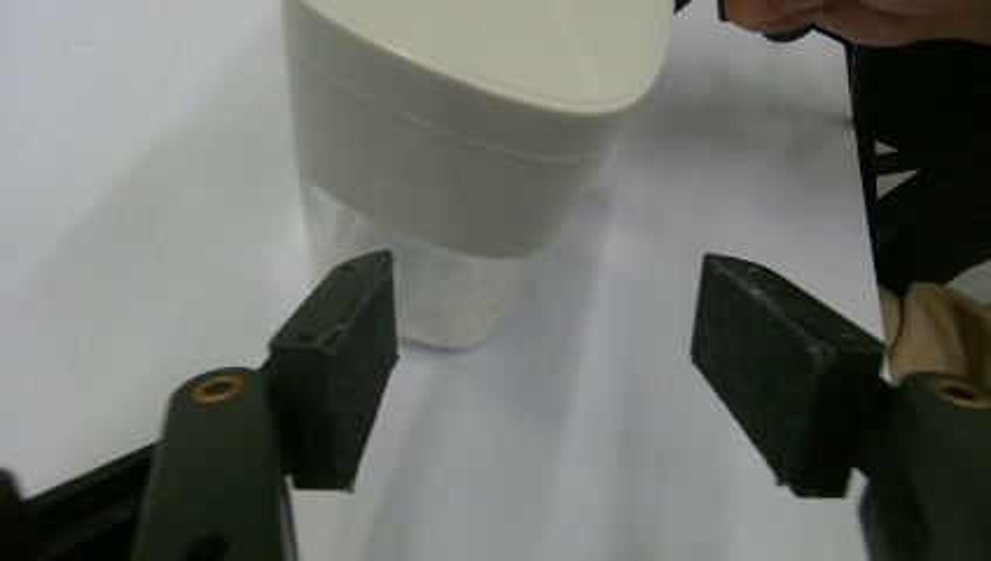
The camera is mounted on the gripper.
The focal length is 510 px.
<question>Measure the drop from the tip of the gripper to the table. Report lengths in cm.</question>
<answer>I'd estimate 7.6 cm.</answer>
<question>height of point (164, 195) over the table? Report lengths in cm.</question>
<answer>It's 0.0 cm up.</answer>
